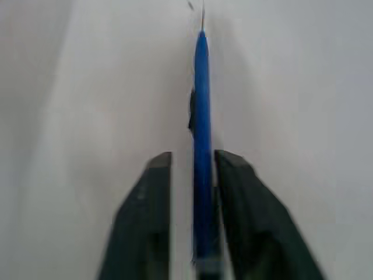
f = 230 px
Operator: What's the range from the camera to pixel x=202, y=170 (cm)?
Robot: 8.7 centimeters
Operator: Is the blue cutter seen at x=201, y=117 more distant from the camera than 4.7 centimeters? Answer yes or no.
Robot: yes
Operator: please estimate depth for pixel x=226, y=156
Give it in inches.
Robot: 3.4 inches
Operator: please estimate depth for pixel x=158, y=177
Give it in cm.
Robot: 7.7 centimeters
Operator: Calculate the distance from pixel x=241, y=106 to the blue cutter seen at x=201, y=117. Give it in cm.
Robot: 3.6 centimeters
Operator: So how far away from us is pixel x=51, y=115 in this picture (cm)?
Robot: 15.6 centimeters
